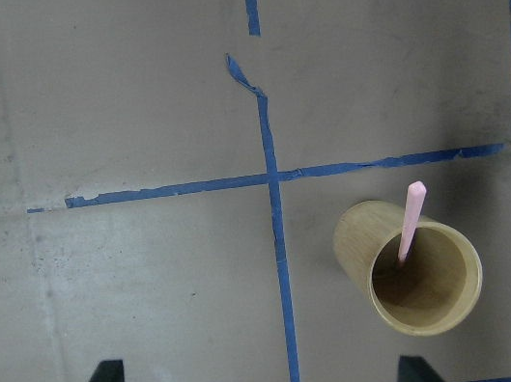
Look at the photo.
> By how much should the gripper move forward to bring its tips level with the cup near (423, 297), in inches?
Something like 7.9 in.
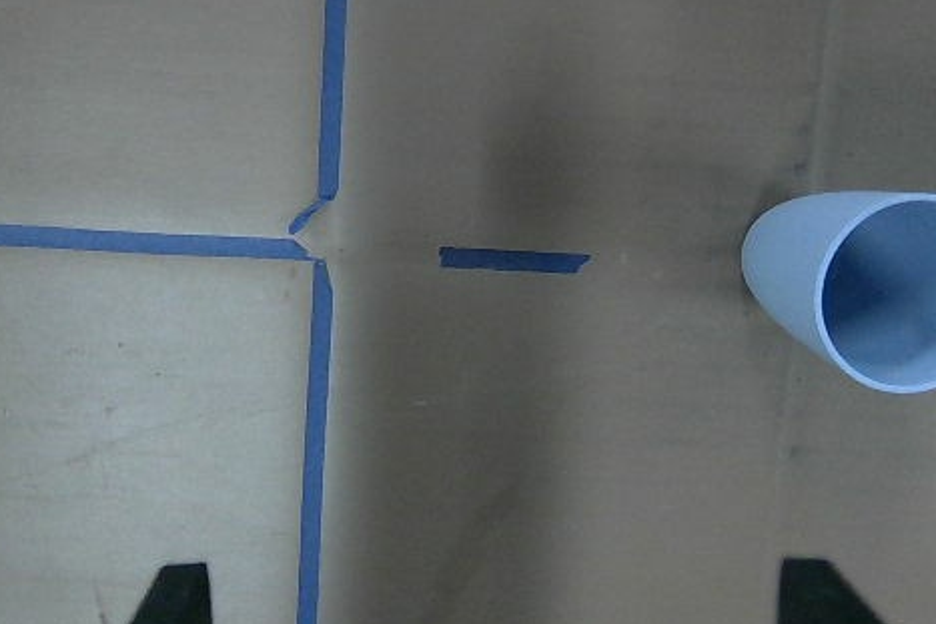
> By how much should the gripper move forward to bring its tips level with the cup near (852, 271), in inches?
Something like 11.8 in.
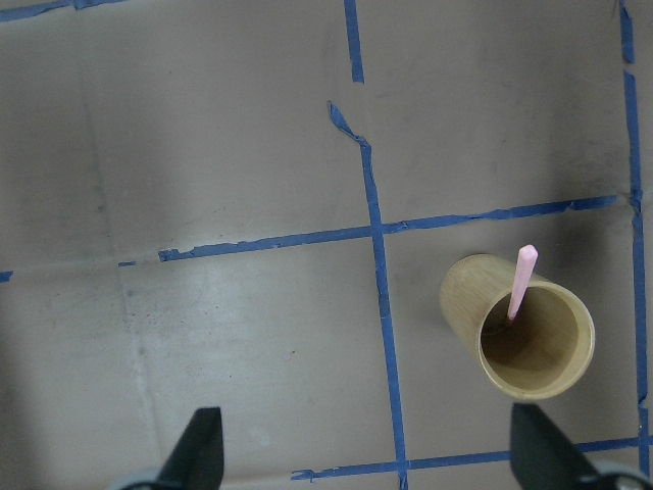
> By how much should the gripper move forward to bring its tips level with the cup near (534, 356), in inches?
Something like 8.1 in.
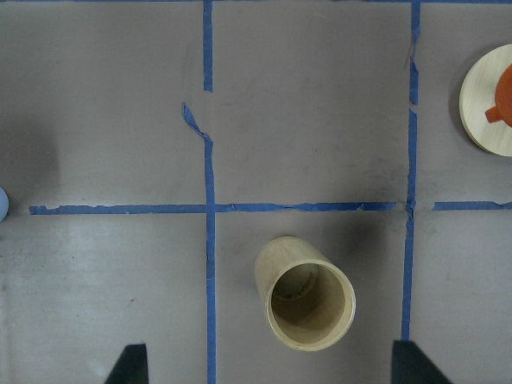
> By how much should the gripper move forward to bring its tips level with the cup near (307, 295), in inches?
Something like 11.6 in.
